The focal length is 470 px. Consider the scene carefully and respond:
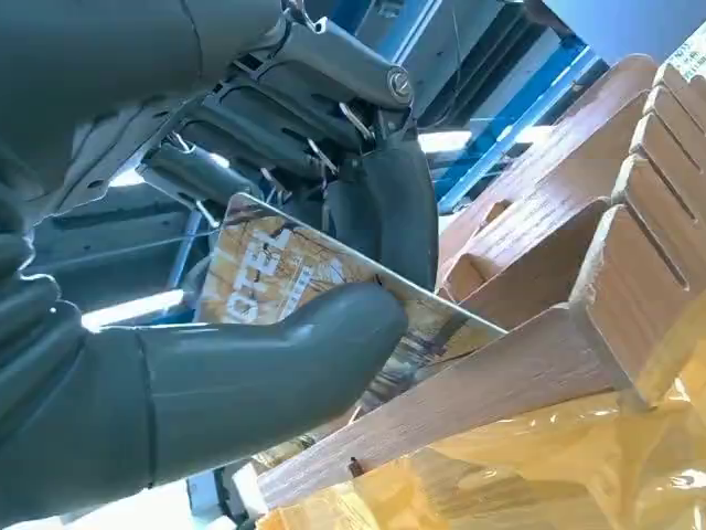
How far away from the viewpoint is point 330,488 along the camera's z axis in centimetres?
16.7

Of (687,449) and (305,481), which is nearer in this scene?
(687,449)

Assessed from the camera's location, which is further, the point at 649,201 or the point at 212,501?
the point at 212,501

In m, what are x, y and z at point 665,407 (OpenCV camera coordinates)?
(0.050, 0.023, 0.072)

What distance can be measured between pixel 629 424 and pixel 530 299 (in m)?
0.044

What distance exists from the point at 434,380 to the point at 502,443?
0.020 metres

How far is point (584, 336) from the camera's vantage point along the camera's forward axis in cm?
7.4

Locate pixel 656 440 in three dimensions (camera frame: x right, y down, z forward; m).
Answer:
(0.048, 0.028, 0.072)

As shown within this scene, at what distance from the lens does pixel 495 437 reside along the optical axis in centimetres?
9.5

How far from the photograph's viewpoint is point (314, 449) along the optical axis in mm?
171

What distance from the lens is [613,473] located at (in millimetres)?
76

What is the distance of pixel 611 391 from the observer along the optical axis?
2.91 inches

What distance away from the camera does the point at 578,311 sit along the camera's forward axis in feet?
0.249

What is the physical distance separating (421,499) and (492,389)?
4.8 centimetres

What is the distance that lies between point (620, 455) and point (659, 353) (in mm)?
19

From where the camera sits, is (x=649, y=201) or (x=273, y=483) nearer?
(x=649, y=201)

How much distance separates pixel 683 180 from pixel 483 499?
0.091m

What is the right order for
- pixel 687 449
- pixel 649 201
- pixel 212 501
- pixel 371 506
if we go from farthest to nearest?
pixel 212 501, pixel 371 506, pixel 649 201, pixel 687 449

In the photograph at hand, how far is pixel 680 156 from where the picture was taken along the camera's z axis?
0.118m

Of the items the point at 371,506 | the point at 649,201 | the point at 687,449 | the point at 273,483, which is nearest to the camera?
the point at 687,449

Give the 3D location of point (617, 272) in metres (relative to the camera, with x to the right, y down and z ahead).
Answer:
(0.049, 0.001, 0.085)

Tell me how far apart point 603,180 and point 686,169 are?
0.043 meters

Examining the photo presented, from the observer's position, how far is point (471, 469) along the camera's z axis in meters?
0.103
